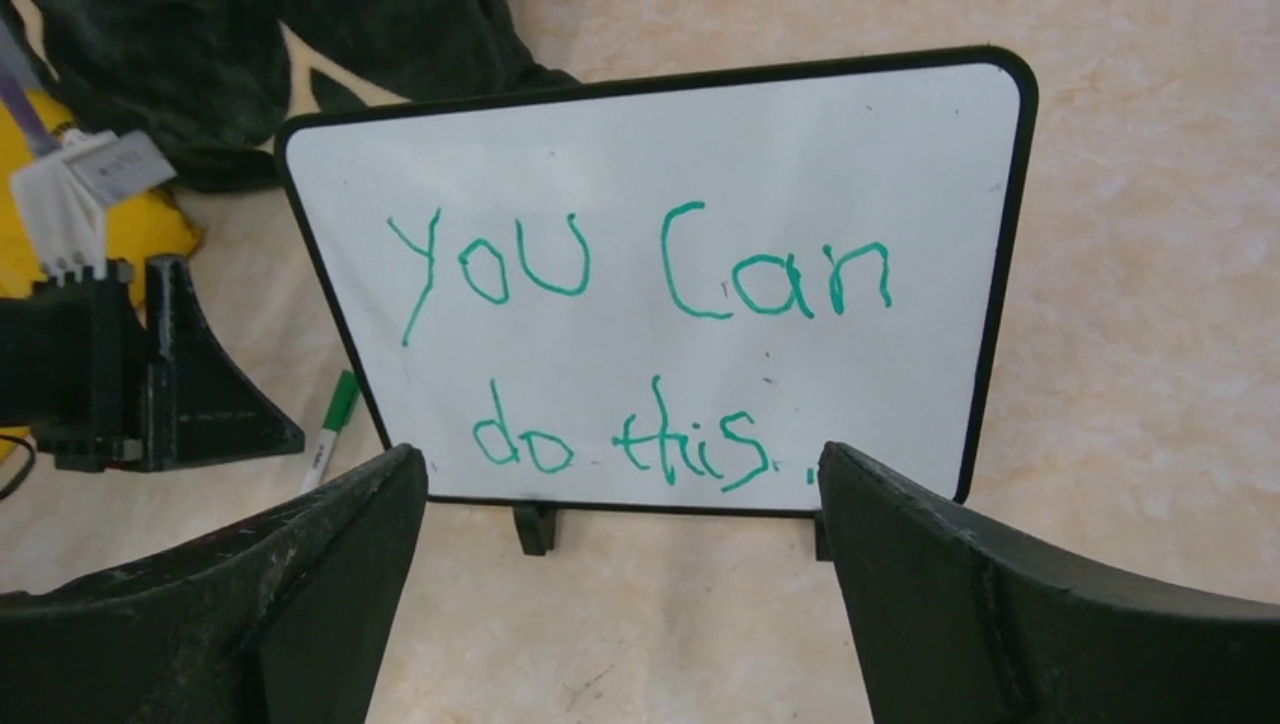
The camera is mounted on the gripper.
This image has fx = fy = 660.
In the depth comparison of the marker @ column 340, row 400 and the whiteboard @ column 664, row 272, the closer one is the whiteboard.
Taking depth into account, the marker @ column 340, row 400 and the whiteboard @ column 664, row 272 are 0.27 m apart.
